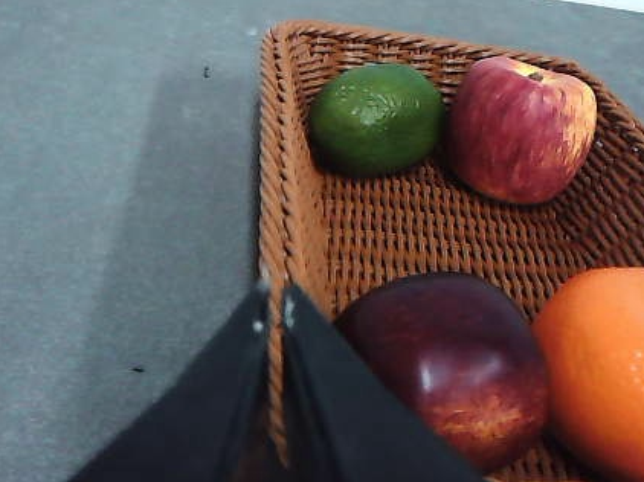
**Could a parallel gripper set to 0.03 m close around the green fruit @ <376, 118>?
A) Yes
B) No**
B) No

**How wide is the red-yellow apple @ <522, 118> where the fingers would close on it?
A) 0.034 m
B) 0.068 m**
B) 0.068 m

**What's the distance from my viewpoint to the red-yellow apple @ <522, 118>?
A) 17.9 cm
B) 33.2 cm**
B) 33.2 cm

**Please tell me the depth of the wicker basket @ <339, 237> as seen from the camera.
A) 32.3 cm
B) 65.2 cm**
A) 32.3 cm

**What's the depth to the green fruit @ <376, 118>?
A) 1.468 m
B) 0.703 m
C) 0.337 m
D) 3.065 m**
C) 0.337 m

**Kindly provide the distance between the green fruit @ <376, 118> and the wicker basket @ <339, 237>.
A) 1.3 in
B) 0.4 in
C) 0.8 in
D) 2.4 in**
D) 2.4 in

